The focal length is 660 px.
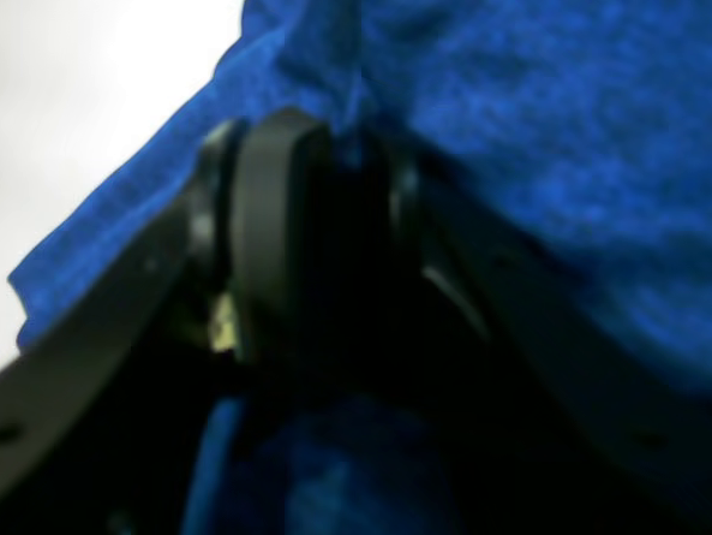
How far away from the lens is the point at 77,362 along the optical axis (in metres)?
0.07

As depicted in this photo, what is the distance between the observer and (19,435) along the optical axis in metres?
0.06

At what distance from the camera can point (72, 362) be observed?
0.07 m

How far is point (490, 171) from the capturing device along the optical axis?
107mm

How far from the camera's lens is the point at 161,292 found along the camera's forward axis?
0.08 meters

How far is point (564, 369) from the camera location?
0.07m

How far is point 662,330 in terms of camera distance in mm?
99

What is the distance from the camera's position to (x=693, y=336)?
9.7 cm

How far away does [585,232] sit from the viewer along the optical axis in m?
0.10
